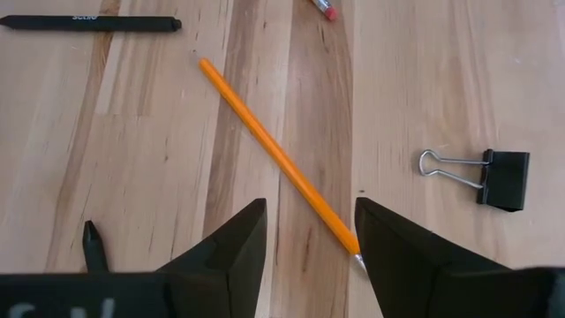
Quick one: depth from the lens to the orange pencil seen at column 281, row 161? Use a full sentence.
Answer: The estimated depth of the orange pencil seen at column 281, row 161 from the camera is 17.3 cm.
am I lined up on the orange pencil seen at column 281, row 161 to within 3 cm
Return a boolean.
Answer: true
